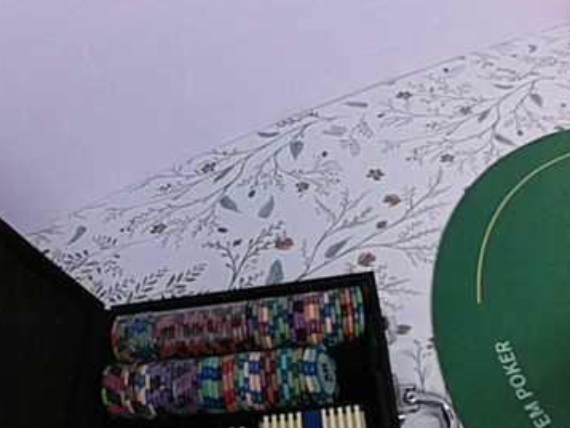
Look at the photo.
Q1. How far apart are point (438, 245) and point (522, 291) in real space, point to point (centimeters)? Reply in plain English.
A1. ~8.2 cm

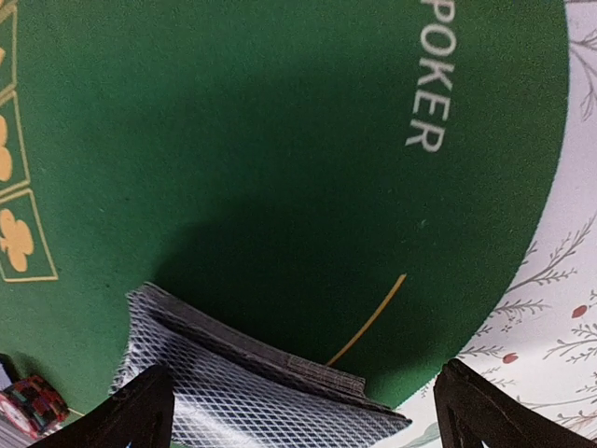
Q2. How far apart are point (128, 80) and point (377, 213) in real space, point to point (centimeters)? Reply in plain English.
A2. ~9.0 cm

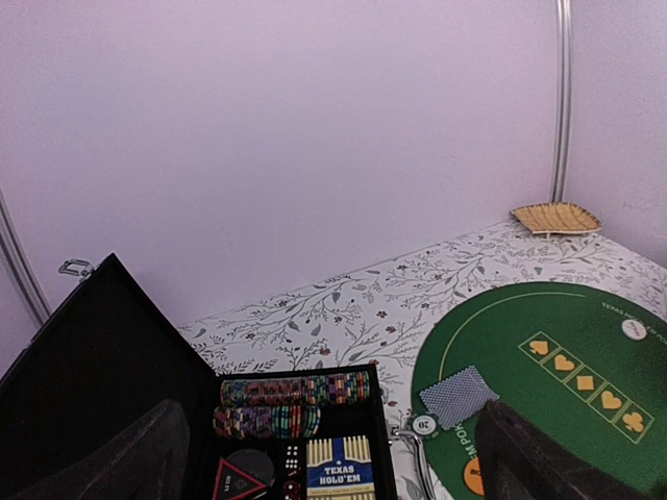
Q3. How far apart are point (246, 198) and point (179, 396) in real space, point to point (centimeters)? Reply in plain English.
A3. ~31.3 cm

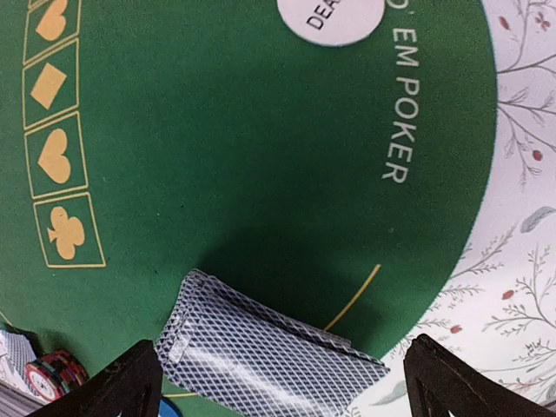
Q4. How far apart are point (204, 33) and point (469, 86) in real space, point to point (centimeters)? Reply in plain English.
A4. ~12.4 cm

